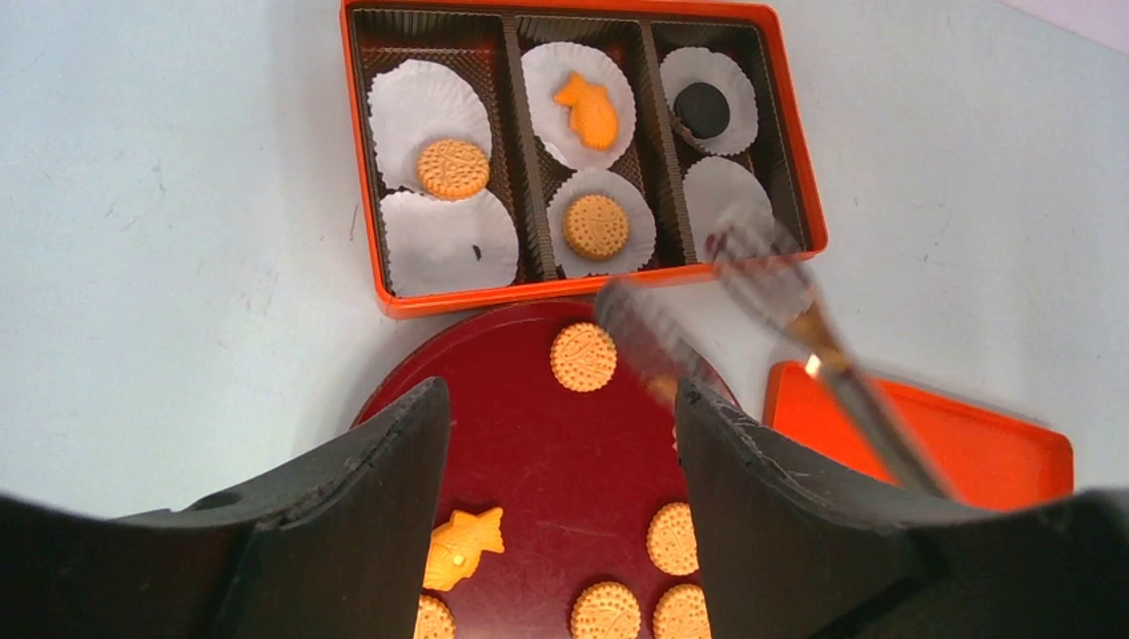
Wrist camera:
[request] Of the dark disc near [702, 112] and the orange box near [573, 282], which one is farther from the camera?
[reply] the dark disc
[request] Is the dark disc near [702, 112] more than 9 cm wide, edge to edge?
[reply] no
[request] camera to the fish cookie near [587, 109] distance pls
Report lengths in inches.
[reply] around 16.7 in
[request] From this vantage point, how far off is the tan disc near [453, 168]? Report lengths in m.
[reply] around 0.383 m
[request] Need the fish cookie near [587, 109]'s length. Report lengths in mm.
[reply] around 63 mm
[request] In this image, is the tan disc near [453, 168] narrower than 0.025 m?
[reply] no
